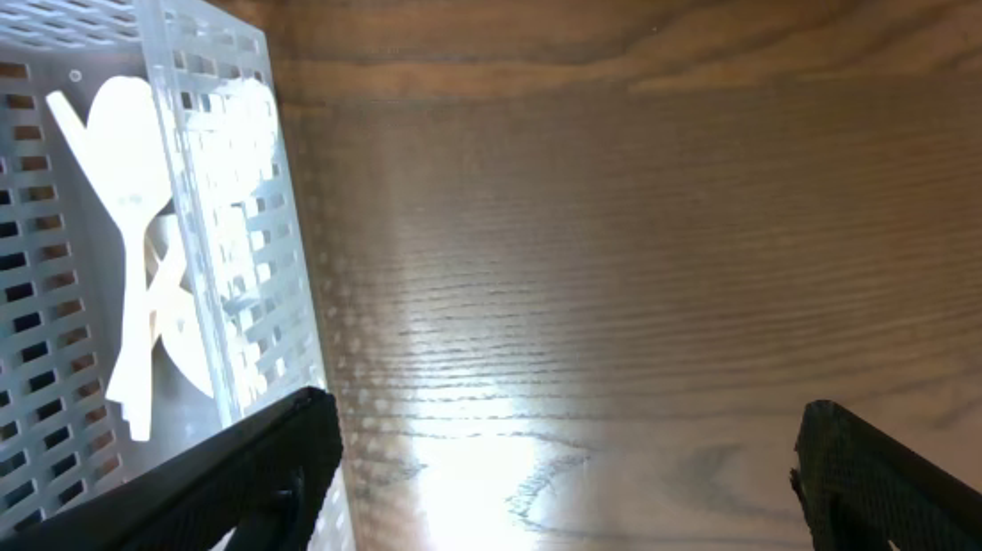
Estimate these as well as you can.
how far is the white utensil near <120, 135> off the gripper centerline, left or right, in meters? left by 0.194 m
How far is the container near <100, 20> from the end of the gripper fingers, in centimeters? around 24.4 cm
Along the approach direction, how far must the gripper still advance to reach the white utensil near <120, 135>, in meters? around 0.170 m
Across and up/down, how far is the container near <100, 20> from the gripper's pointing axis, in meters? left by 0.178 m; up by 0.053 m
